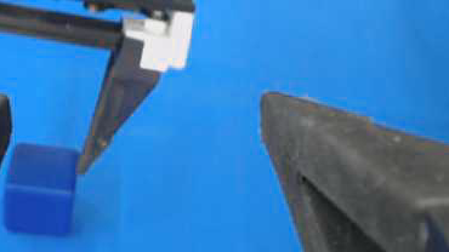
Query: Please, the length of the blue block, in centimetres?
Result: 5.2 centimeters
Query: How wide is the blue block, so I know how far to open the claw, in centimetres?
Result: 3.7 centimeters
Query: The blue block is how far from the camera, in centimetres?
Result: 44.8 centimeters
